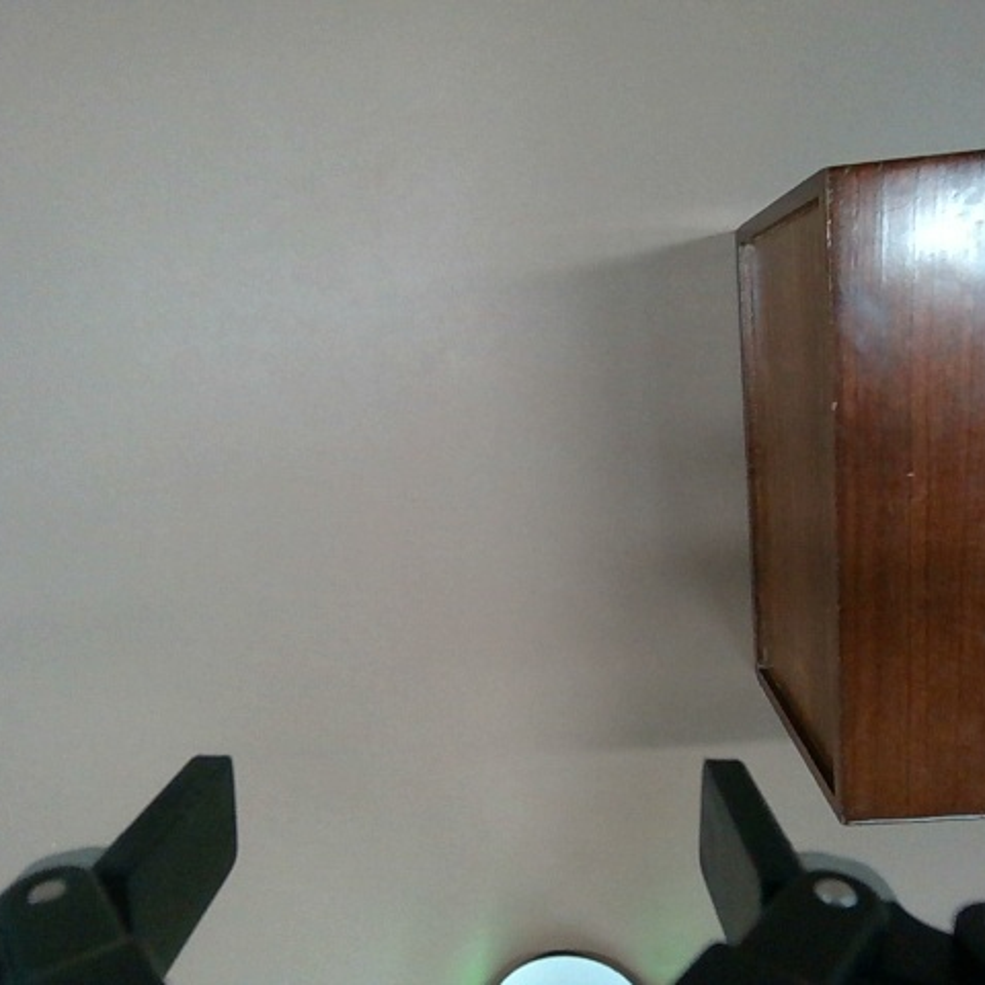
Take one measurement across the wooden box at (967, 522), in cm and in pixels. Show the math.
Real span ≈ 33.9 cm
Edge pixels: (950, 154), (982, 812)
Span in pixels = √((982 − 950)² + (812 − 154)²) = 659 px
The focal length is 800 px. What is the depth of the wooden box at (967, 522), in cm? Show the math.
Depth = focal length × real span ÷ span in pixels = 800 × 33.9 ÷ 659 = 41.2 cm
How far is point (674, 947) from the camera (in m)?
0.690
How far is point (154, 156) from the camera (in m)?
0.594
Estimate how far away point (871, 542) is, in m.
0.403
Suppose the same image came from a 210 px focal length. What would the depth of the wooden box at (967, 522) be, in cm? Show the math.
Depth = focal length × real span ÷ span in pixels = 210 × 33.9 ÷ 659 = 10.8 cm
